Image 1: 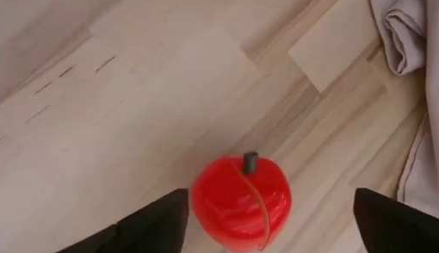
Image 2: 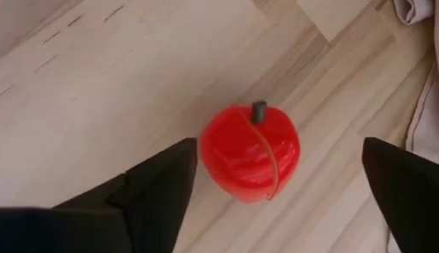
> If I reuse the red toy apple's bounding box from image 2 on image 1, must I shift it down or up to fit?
down
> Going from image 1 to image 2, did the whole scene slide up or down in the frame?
up
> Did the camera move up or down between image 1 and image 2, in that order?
down
